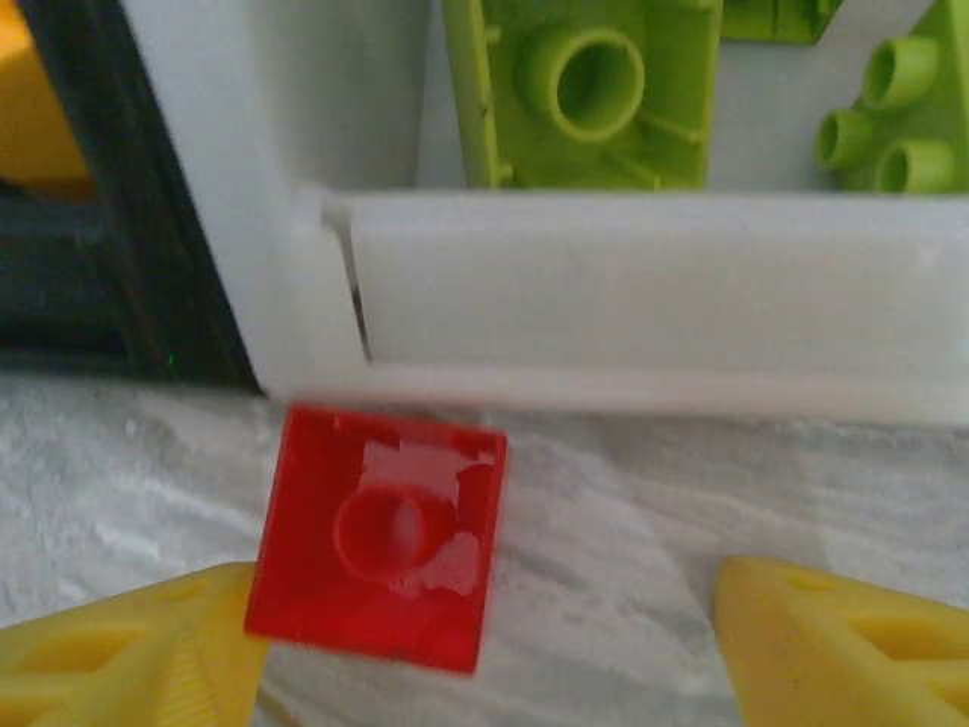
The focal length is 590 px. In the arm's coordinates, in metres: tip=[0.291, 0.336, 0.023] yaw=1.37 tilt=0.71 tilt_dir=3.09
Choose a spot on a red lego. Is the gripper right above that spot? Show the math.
Red lego: pixel (379, 556)
Where the gripper would land: (493, 588)
Gap right in the picture: about -0.013 m
Gap up in the picture: about 0.005 m
Picture right, in the arm's axes = (cos(yaw), sin(yaw)) = (cos(1.37), sin(1.37)) = (0.199, 0.980)
Picture up, in the arm's axes = (-sin(yaw), cos(yaw)) = (-0.980, 0.199)
Move = gap right * picture right + gap up * picture up = -0.013 * (0.199, 0.980) + 0.005 * (-0.980, 0.199) = (-0.007, -0.012) m
Target = tip + move = (0.291, 0.336) + (-0.007, -0.012) = (0.284, 0.324) m
Distance to move = sqrt((-0.007)^2 + (-0.012)^2) = 0.014 m
Lined up (within 0.02 m)? 0.014 < 0.02, so yes
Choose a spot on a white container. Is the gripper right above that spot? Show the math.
White container: pixel (638, 303)
Where the gripper would land: (493, 588)
Gap right in the picture: about 0.022 m
Gap up in the picture: about 0.034 m
Picture right, in the arm's axes = (cos(yaw), sin(yaw)) = (cos(1.37), sin(1.37)) = (0.199, 0.980)
Picture up, in the arm's axes = (-sin(yaw), cos(yaw)) = (-0.980, 0.199)
Move = gap right * picture right + gap up * picture up = 0.022 * (0.199, 0.980) + 0.034 * (-0.980, 0.199) = (-0.029, 0.028) m
Target = tip + move = (0.291, 0.336) + (-0.029, 0.028) = (0.262, 0.364) m
Distance to move = sqrt((-0.029)^2 + 0.028^2) = 0.040 m
Lined up (within 0.02 m)? 0.040 >= 0.02, so no
